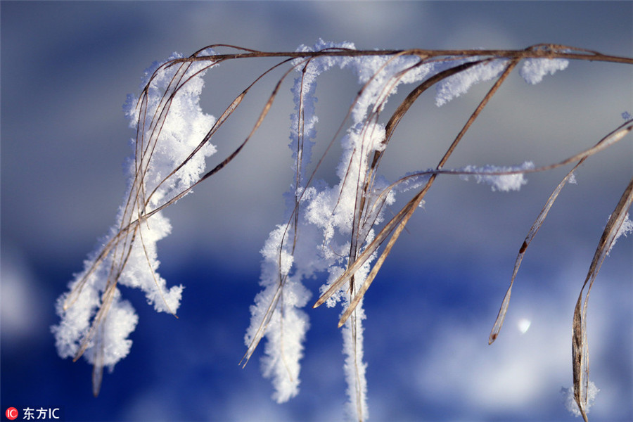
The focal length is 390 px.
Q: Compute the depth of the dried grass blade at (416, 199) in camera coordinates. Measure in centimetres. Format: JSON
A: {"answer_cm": 5.4}
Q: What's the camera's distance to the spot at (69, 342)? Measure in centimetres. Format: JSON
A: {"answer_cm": 6.5}
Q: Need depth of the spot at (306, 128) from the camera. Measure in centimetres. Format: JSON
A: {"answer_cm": 6.5}
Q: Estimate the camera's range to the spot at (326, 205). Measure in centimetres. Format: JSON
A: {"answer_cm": 6.8}
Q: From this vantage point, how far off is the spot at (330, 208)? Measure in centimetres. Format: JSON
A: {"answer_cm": 6.8}
